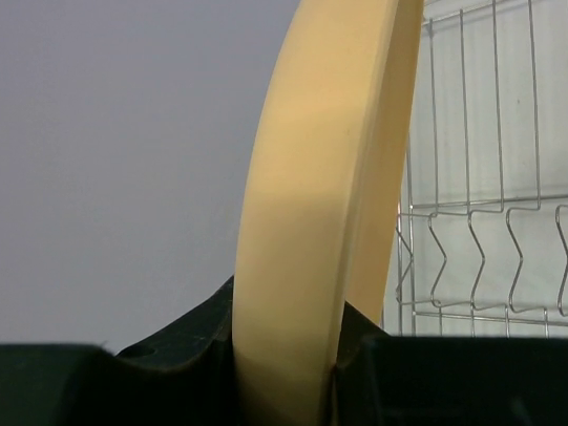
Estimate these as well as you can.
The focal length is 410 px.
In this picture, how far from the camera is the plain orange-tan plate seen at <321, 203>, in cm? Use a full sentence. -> The camera sees the plain orange-tan plate seen at <321, 203> at a depth of 6.9 cm.
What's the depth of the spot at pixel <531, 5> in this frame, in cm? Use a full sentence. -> In camera coordinates, the spot at pixel <531, 5> has a depth of 39.0 cm.
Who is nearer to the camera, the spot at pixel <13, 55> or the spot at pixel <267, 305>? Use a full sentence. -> Of the spot at pixel <267, 305> and the spot at pixel <13, 55>, the one nearer the lens is the spot at pixel <267, 305>.
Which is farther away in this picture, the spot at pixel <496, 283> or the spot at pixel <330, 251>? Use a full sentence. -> Of the spot at pixel <496, 283> and the spot at pixel <330, 251>, the one farther from the camera is the spot at pixel <496, 283>.
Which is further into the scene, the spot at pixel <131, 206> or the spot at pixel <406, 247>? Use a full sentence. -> Seen from the camera, of the spot at pixel <131, 206> and the spot at pixel <406, 247> the further one is the spot at pixel <406, 247>.
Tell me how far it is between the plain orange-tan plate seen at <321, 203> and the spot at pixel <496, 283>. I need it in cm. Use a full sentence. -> The vector from the plain orange-tan plate seen at <321, 203> to the spot at pixel <496, 283> has a length of 37.8 cm.
